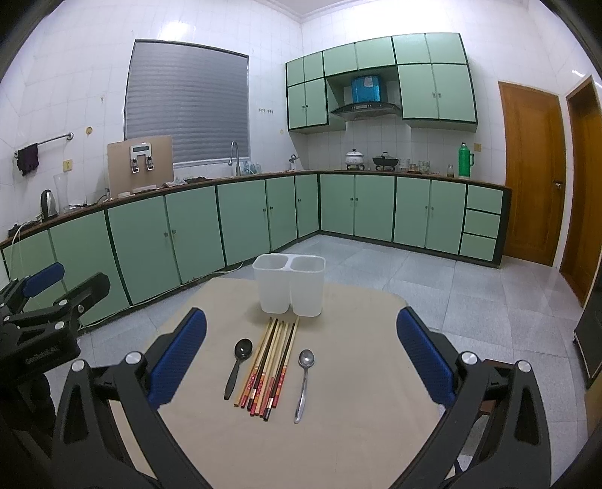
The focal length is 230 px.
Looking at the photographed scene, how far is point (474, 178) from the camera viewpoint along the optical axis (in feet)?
6.313

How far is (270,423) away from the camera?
25.4 centimetres

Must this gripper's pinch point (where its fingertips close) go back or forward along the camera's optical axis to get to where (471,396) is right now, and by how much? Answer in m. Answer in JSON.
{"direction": "back", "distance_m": 0.079}

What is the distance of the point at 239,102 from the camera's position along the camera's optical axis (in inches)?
84.80

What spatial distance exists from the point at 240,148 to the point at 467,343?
264.5 cm

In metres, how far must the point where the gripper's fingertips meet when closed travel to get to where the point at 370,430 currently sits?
0.256

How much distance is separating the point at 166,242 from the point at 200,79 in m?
1.703

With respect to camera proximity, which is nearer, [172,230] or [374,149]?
[172,230]

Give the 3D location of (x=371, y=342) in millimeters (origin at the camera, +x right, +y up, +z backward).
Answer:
(137, -188, -410)

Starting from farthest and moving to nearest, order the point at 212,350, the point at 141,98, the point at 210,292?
the point at 141,98 → the point at 210,292 → the point at 212,350

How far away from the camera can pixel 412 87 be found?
5.527 ft

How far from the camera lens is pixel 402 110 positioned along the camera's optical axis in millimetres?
1853

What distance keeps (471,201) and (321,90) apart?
6.811ft

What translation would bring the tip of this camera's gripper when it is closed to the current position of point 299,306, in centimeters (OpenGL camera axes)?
(-0.6, -9.4, -36.6)

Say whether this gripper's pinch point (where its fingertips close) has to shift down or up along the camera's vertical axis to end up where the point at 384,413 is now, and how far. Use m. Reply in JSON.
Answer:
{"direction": "down", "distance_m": 0.207}

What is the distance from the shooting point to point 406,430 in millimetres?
218

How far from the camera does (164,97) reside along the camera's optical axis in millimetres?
1515

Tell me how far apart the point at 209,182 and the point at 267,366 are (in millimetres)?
1559

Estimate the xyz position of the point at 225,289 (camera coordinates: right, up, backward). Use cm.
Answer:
(-21.9, -12.3, -62.5)

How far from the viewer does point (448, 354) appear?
0.077 meters

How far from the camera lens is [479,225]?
64.67 inches

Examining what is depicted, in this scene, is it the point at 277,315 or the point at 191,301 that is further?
the point at 191,301

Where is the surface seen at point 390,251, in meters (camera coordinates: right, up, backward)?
(0.887, -0.052, -2.196)

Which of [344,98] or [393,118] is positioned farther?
[344,98]

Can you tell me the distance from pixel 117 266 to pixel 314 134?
290.4cm

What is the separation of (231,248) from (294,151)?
1786mm

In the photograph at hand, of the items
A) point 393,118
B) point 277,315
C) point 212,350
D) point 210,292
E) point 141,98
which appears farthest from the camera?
point 393,118
